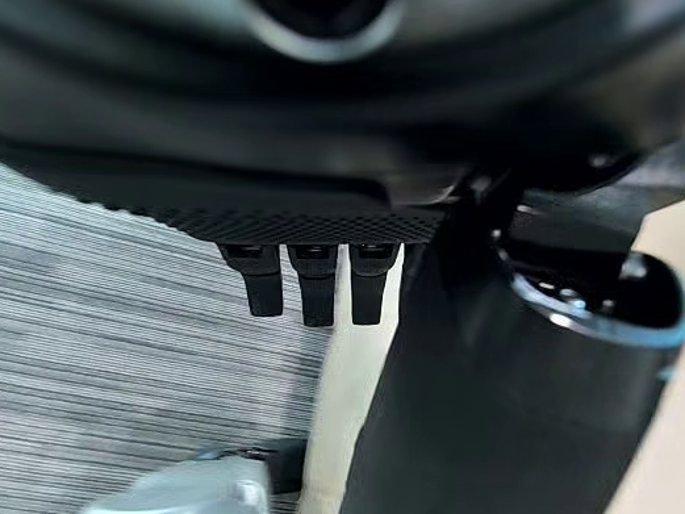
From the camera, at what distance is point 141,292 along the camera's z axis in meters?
0.68

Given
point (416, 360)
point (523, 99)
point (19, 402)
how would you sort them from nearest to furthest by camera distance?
point (523, 99), point (416, 360), point (19, 402)

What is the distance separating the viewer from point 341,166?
0.207ft

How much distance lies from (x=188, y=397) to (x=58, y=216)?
359mm

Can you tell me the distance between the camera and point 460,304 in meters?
0.06

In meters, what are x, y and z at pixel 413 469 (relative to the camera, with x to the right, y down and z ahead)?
(0.014, 0.041, 0.074)

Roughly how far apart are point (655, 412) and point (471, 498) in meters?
0.03

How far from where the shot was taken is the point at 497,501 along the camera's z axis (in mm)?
64

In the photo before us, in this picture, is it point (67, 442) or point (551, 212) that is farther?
point (67, 442)

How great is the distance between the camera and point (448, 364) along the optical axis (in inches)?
2.59

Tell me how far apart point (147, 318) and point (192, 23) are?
704 mm

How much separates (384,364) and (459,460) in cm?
2.4

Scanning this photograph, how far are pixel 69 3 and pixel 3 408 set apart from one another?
77.2cm

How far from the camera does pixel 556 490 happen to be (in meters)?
0.06

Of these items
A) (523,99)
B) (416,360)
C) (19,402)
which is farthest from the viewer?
(19,402)

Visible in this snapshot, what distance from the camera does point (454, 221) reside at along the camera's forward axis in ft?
0.22

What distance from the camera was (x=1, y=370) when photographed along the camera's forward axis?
0.61 meters

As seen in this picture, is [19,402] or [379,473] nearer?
[379,473]

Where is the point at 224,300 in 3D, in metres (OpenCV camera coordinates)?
(-0.207, 0.077, 0.707)

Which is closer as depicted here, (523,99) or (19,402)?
(523,99)

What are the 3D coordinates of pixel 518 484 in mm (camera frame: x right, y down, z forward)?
(29, 38, 62)

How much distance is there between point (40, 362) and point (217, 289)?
277 mm

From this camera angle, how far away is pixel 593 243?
60 mm
